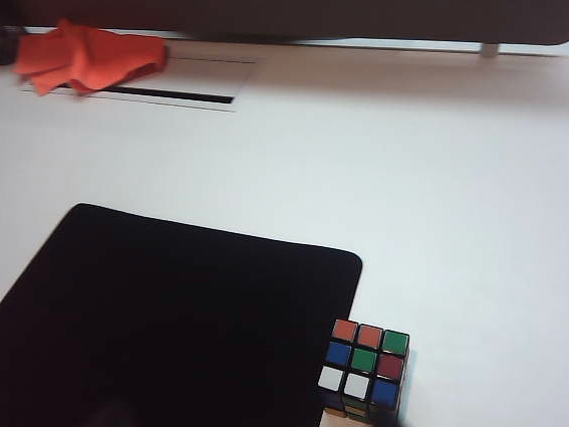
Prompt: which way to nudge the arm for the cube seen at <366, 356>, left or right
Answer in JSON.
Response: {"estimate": "right"}

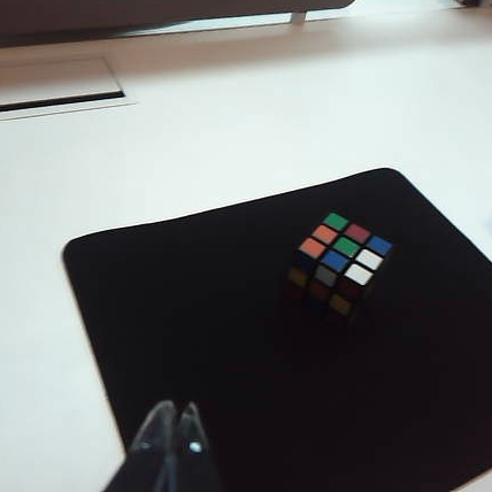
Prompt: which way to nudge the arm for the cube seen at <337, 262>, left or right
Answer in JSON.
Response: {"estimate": "right"}

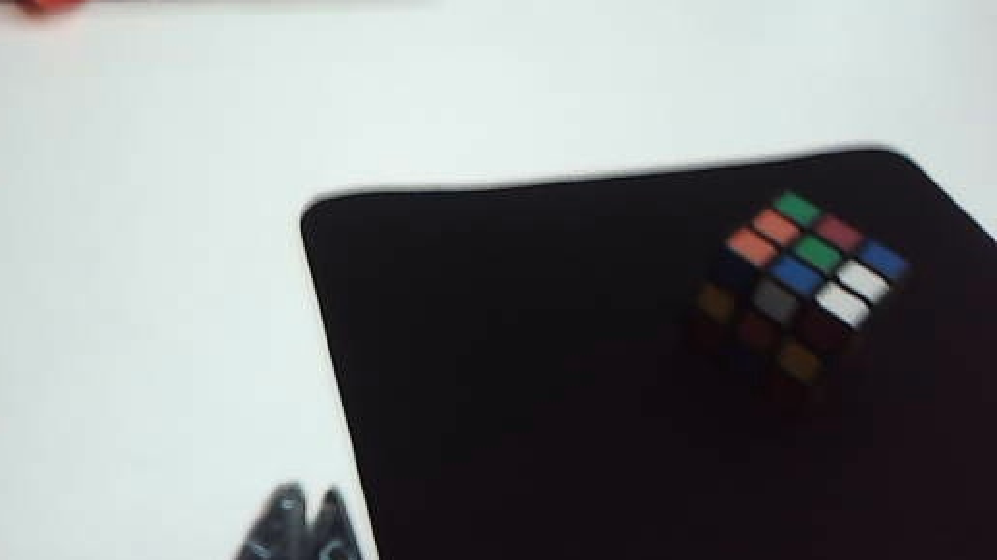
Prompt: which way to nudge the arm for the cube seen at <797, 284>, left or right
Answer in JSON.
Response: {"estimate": "right"}

